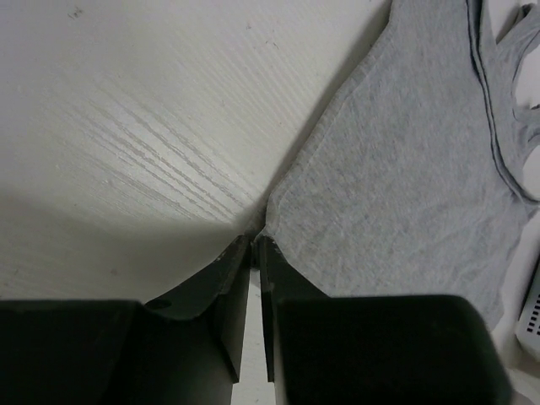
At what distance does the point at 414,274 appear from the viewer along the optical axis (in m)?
0.274

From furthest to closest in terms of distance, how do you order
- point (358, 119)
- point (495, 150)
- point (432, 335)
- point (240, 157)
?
point (495, 150) > point (358, 119) > point (240, 157) > point (432, 335)

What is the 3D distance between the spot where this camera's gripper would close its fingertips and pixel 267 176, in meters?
0.034

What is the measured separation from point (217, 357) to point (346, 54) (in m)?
0.169

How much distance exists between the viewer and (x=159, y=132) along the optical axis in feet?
0.405

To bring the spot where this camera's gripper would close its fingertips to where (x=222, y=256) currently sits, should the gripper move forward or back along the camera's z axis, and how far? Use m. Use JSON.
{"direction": "back", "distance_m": 0.034}

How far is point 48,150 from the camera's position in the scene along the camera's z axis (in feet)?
0.339

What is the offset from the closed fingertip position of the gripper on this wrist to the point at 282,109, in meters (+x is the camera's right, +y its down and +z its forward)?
(0.014, -0.064, 0.009)

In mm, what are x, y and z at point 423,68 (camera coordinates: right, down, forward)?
(113, -98, 231)

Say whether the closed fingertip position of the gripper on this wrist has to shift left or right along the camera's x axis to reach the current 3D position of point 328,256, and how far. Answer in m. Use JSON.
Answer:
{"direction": "right", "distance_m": 0.044}

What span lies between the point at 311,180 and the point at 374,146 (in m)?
0.060

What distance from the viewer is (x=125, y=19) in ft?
0.362

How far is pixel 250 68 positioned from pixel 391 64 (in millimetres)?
110

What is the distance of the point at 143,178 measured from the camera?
124mm

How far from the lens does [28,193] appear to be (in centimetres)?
10.2

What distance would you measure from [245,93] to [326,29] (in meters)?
0.063

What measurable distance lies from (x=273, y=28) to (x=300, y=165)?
0.215 ft

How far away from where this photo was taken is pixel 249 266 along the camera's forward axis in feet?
0.490

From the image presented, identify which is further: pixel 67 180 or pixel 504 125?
pixel 504 125

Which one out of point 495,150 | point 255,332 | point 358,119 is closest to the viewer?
point 255,332

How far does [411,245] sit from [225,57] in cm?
20.5

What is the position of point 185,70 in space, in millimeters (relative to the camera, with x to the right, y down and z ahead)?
(-30, -53, 126)

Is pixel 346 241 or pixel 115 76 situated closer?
pixel 115 76

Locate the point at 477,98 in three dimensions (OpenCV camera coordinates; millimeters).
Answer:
(195, -99, 297)

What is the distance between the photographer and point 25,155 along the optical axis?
0.328 ft

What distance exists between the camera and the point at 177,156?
13.0 cm

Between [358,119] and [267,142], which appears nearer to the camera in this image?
[267,142]
